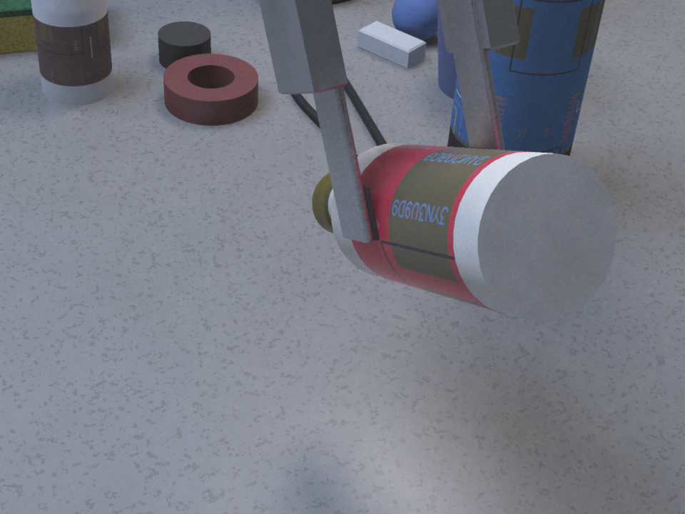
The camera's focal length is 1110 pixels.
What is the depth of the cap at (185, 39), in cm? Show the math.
Physical size ~ 3.9 cm
Endpoints: (158, 48), (210, 31)
Size in the image = sqrt((210 - 158)**2 + (48 - 31)**2) = 55 px
Depth = focal length * physical size / size in the image = 1110 * 3.9 / 55 = 78.7 cm
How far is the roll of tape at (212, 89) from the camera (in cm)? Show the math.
Physical size ~ 6.2 cm
Endpoints: (164, 89), (257, 89)
Size in the image = 257 - 164 = 93 px
Depth = focal length * physical size / size in the image = 1110 * 6.2 / 93 = 74.0 cm
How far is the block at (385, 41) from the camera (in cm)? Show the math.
Physical size ~ 5.3 cm
Endpoints: (359, 30), (423, 58)
Size in the image = sqrt((423 - 359)**2 + (58 - 30)**2) = 70 px
Depth = focal length * physical size / size in the image = 1110 * 5.3 / 70 = 84.0 cm
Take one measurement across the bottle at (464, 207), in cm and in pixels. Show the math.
Physical size ~ 5.5 cm
Endpoints: (458, 300), (469, 148)
Size in the image = sqrt((469 - 458)**2 + (300 - 148)**2) = 152 px
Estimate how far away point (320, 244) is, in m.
0.647
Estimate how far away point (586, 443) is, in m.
0.538
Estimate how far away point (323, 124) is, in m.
0.421
